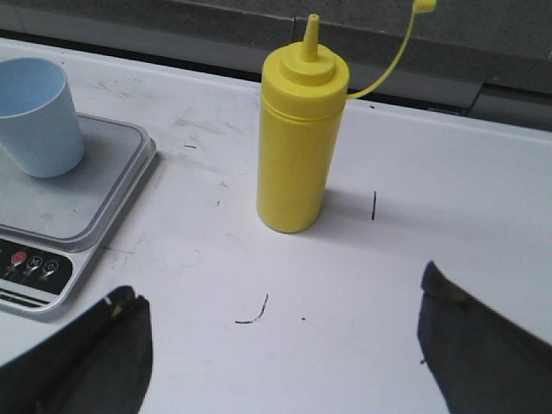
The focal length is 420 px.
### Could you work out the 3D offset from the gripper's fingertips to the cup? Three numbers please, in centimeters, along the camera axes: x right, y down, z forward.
(-18.6, -8.0, 22.0)

